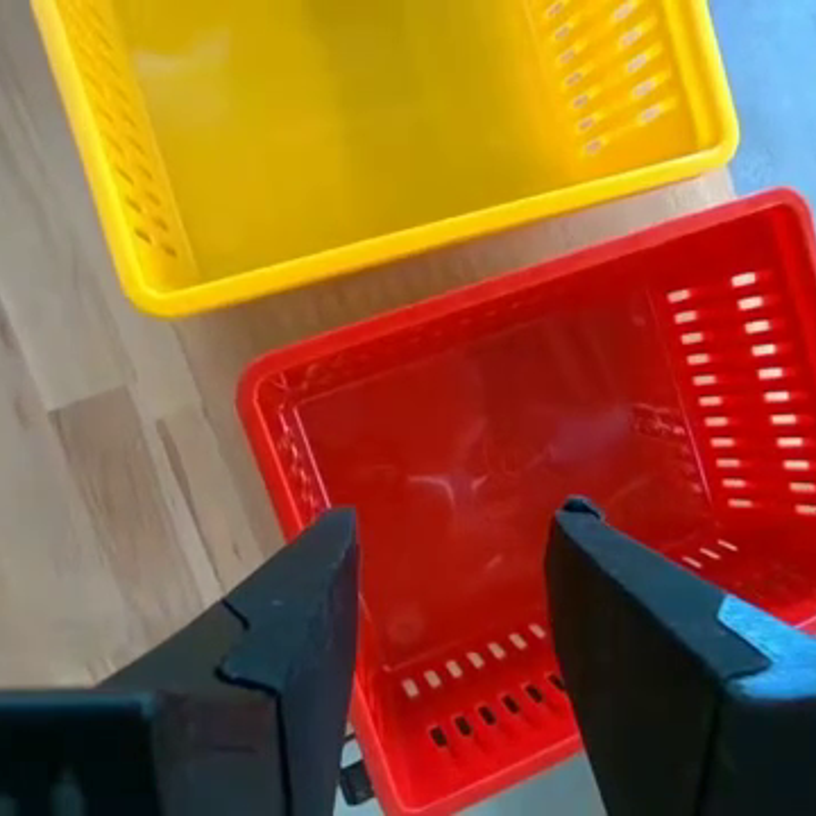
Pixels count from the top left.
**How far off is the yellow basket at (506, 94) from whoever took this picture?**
approximately 9 inches

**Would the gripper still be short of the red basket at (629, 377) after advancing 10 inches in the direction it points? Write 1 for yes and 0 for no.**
0

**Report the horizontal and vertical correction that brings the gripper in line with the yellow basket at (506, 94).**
right by 1 inch and up by 3 inches

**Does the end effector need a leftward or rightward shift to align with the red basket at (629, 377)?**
right

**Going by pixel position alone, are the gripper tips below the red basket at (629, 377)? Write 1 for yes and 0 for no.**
1

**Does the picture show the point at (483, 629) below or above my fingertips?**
below

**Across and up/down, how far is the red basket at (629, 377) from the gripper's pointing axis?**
right by 3 inches and down by 1 inch

